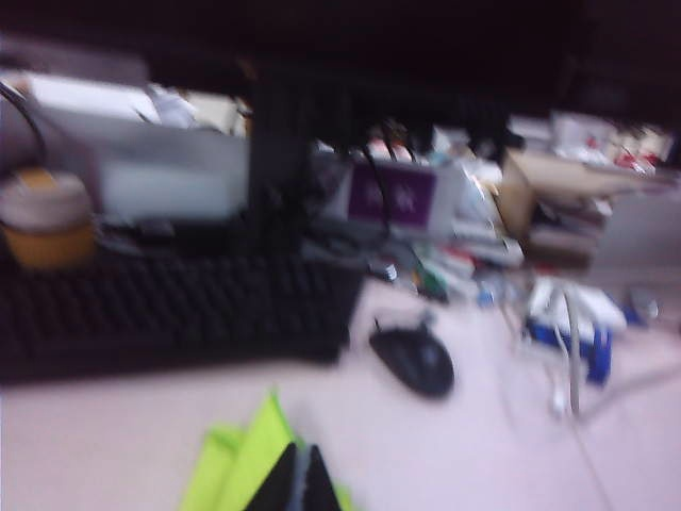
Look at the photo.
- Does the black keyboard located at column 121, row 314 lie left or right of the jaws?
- Going by the photo, left.
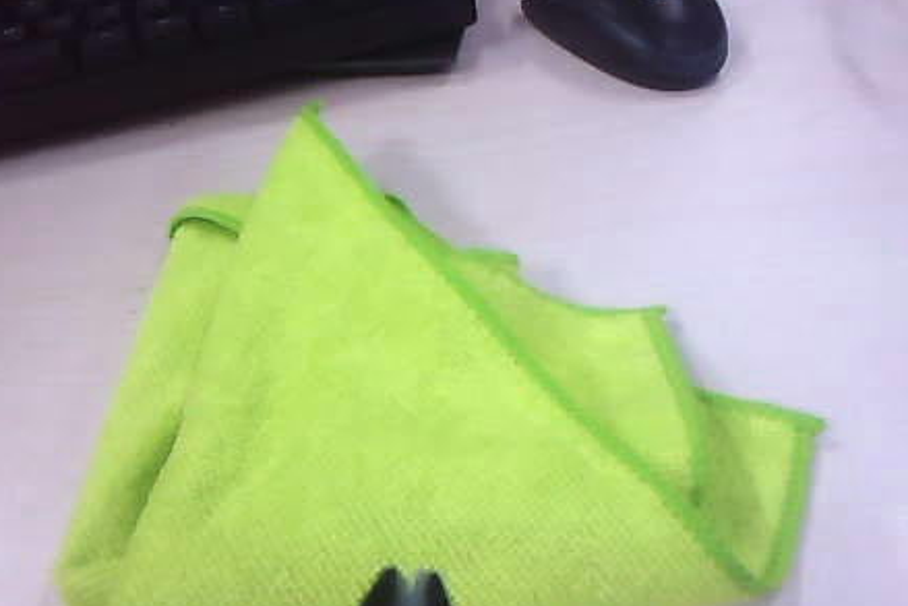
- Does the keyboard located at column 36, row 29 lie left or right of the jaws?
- Going by the photo, left.
